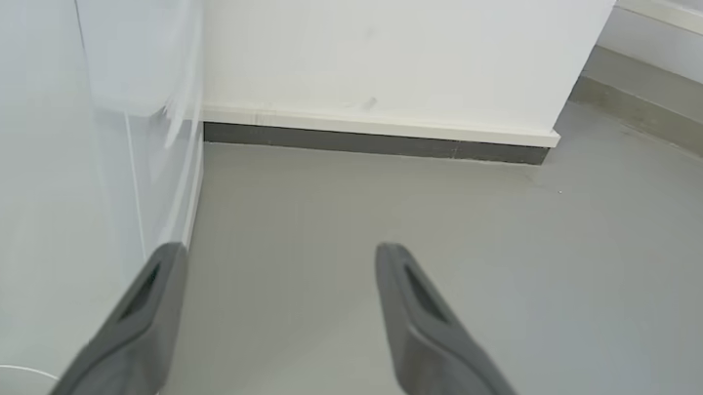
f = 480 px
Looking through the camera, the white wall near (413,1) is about 83.5cm away.
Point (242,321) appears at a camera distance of 61.7cm.
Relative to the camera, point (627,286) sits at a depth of 81.3cm.
